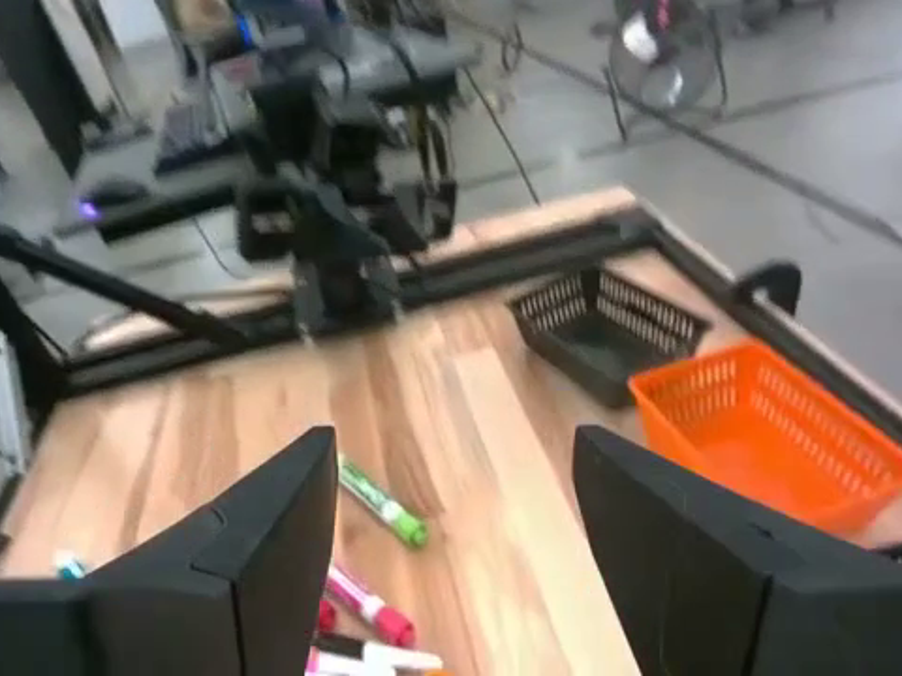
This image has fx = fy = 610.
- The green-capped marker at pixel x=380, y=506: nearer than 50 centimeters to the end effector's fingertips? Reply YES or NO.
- YES
